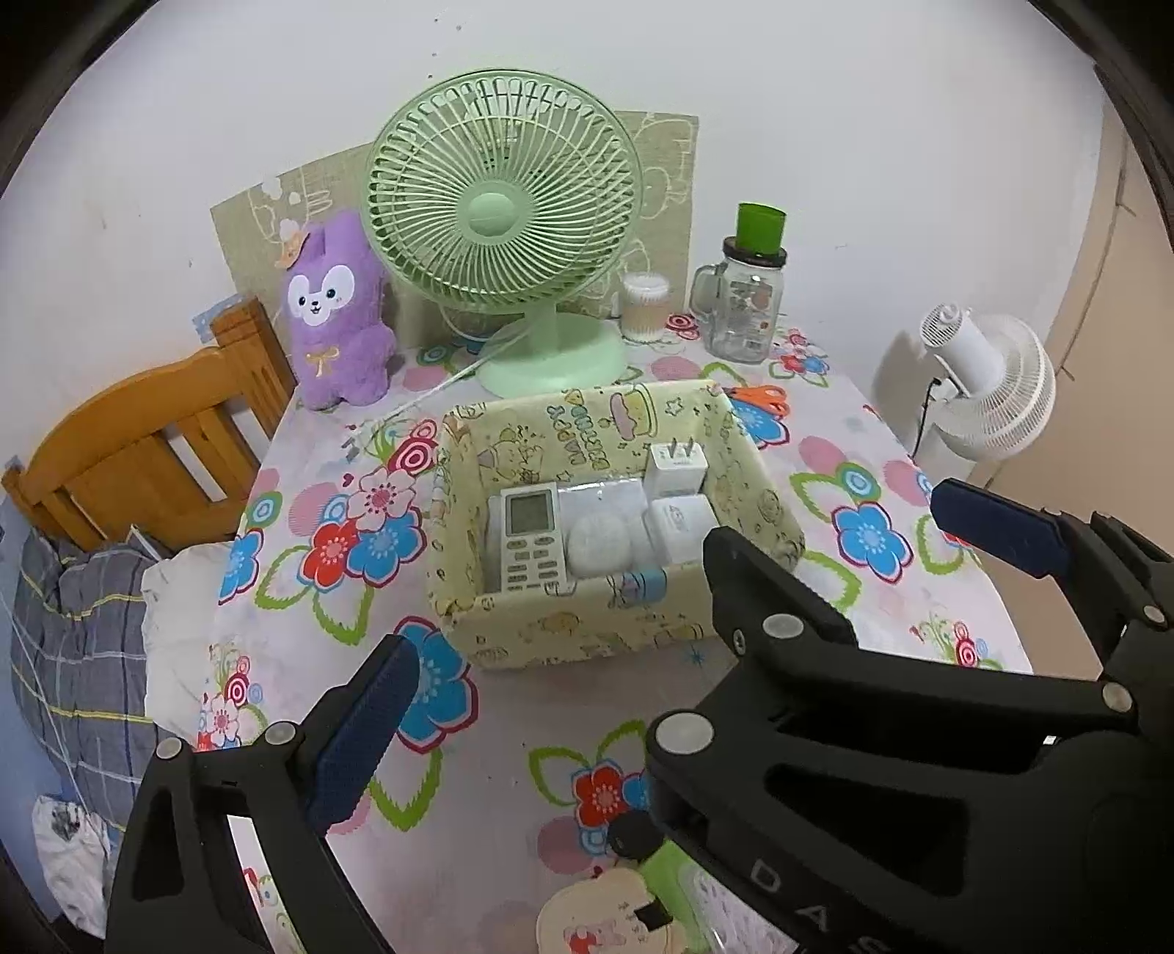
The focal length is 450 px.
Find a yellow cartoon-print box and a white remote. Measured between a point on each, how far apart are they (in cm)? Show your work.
Yellow cartoon-print box: pixel (601, 432), depth ≈ 32.6 cm
White remote: pixel (532, 534), depth ≈ 31.4 cm
Gap across the image ≈ 8.8 cm
Depth gap = 32.6 - 31.4 = 1.2 cm
Straight-line distance = √(gap across the image² + depth gap²) = √(8.8² + 1.2²) = 8.9 cm
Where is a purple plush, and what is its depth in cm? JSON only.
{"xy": [344, 346], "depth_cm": 41.3}
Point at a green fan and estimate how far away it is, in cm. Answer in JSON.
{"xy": [503, 183], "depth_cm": 24.1}
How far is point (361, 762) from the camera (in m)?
0.075
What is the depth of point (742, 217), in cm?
37.3
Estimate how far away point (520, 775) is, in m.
0.238
